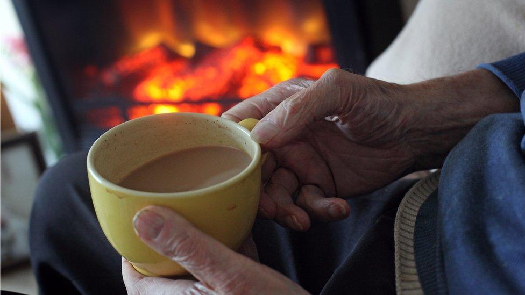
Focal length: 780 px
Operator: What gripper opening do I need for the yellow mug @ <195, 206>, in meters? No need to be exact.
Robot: 0.10 meters
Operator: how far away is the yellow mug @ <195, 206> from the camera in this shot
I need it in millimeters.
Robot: The camera is 426 millimeters from the yellow mug @ <195, 206>.
